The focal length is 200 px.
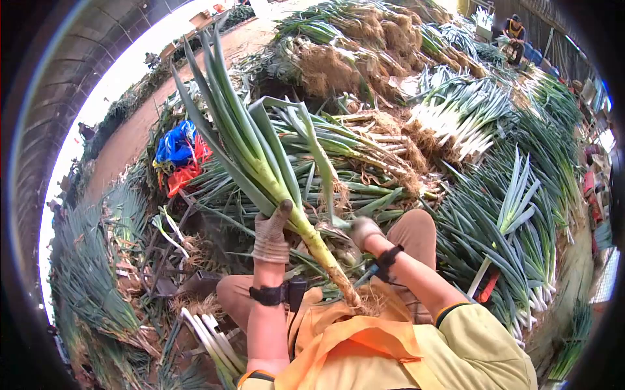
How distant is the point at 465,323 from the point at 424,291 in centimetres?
14.1

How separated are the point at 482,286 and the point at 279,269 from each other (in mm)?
668

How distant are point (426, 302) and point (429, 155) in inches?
40.51

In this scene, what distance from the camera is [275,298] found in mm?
317

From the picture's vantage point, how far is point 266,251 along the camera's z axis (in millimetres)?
315

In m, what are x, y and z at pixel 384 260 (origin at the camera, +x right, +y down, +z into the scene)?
(0.148, 0.137, 0.428)

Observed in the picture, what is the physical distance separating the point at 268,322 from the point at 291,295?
6.9 cm

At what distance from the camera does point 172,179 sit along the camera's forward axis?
96.6 cm

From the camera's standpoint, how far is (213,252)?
3.530ft

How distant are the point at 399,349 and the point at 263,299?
23.5cm

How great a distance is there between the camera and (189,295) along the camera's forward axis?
2.309 ft

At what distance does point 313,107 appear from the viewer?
1.26 metres

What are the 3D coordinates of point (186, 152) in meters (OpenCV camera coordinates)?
(-0.786, -0.288, 0.970)

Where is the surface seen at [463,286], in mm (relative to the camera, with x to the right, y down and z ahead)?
(474, 282, 493)

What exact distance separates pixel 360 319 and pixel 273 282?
0.17 metres

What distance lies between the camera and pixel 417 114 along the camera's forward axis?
1122 mm

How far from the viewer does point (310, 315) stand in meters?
0.46

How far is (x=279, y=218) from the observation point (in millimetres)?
321
